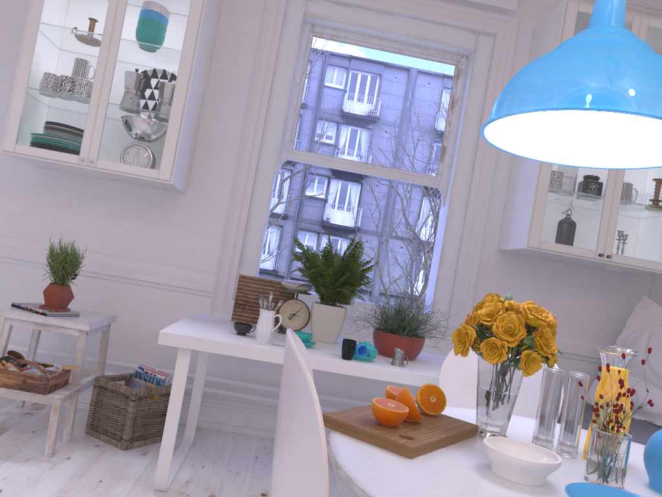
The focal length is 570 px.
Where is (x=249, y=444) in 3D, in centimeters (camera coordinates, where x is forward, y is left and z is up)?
(295, 42, -101)

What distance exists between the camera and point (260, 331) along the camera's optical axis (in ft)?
7.64

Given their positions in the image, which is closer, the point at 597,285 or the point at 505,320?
the point at 505,320

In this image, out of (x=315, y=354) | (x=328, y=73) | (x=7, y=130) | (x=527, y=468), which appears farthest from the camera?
(x=328, y=73)

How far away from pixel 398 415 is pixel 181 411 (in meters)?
2.24

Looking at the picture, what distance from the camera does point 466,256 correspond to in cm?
329

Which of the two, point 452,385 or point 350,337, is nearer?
point 452,385

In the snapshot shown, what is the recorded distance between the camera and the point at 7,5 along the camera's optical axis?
3139 mm

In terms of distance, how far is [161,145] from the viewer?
2.79 m

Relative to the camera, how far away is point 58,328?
257cm

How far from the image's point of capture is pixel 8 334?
8.41ft

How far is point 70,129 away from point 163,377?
4.20ft

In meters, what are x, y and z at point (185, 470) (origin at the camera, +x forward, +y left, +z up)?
(2.46, 0.62, -0.95)

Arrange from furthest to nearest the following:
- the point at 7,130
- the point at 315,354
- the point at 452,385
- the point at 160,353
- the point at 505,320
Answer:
the point at 160,353, the point at 7,130, the point at 315,354, the point at 452,385, the point at 505,320

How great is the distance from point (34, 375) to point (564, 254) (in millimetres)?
2527

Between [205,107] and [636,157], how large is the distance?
226cm

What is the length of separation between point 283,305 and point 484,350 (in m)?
1.57

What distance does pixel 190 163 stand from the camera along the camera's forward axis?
3150mm

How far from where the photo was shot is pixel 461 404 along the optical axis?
80.2 inches

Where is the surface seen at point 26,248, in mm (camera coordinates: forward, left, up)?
(3108, 1652, 2)

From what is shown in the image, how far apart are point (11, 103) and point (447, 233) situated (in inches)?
92.9

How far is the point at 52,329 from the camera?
2570mm
